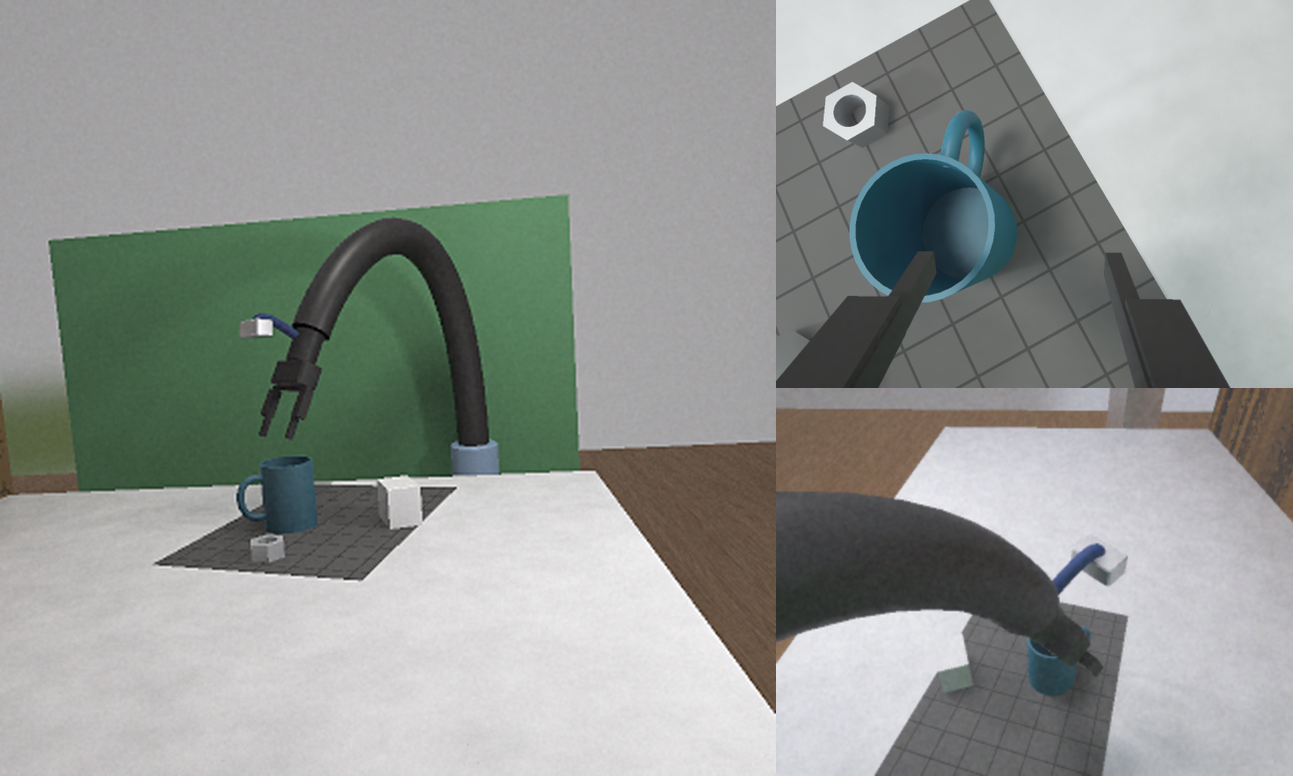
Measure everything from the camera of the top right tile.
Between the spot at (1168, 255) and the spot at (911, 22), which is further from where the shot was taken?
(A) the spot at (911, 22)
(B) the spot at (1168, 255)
A
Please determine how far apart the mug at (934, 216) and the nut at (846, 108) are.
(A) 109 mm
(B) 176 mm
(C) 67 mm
A
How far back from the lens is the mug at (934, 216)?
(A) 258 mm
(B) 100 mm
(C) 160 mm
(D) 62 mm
A
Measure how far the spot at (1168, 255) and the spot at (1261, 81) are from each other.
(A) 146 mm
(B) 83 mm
A
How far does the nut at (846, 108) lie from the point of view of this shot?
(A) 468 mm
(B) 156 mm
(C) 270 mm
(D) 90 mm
C
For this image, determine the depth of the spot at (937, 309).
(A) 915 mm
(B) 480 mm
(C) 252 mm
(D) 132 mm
C
